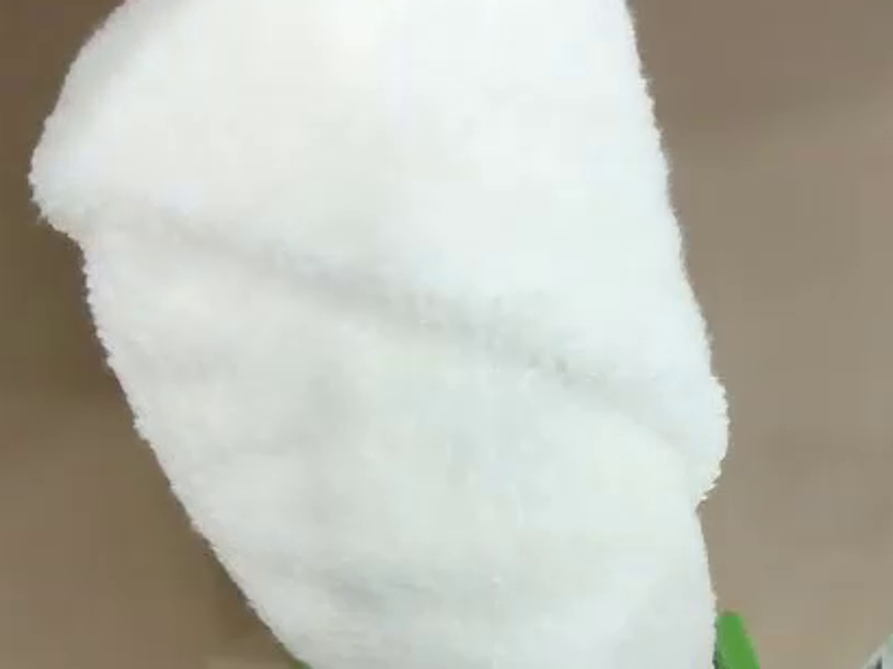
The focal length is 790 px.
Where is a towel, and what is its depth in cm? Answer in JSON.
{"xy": [410, 404], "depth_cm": 8.7}
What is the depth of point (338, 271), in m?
0.080
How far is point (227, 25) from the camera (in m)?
0.071
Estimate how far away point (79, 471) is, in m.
0.130
